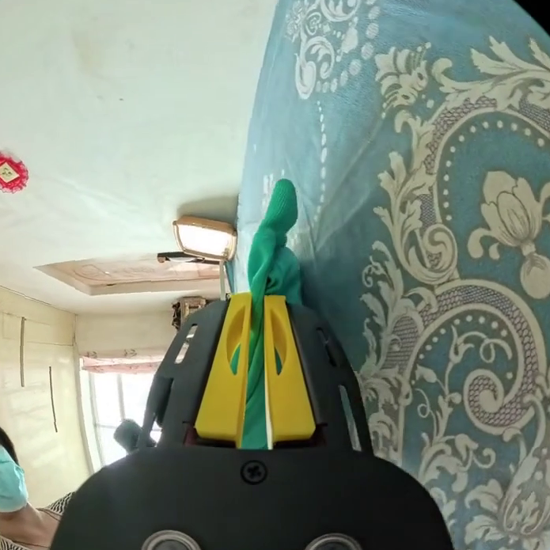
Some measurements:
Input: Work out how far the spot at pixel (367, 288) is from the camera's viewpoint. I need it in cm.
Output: 20.7 centimetres
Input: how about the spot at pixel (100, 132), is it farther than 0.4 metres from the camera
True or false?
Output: true
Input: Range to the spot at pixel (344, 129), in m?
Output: 0.220 metres
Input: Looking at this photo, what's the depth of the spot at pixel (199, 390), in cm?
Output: 6.3 centimetres
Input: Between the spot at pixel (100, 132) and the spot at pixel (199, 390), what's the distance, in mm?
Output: 995 millimetres
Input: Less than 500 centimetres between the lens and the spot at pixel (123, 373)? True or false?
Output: true
